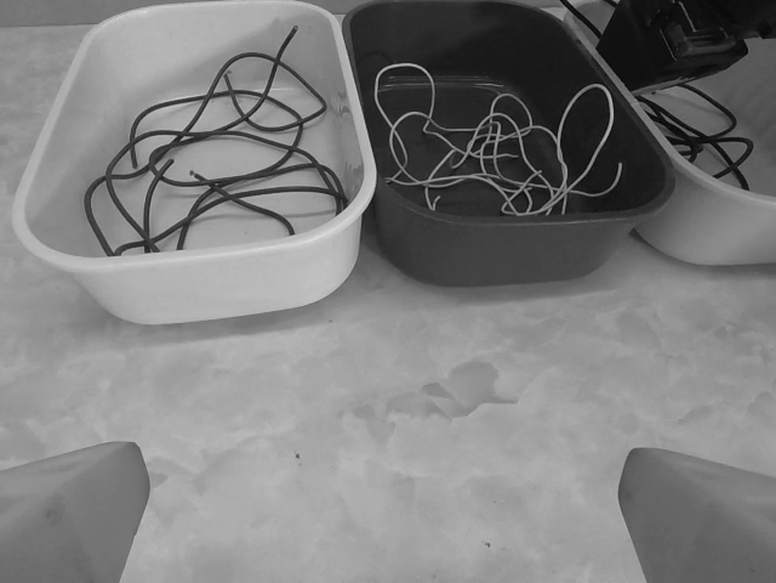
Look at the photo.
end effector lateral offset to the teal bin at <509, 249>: right 2.4 inches
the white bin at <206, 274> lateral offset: left 2.9 inches
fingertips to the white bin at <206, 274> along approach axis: 4.5 inches
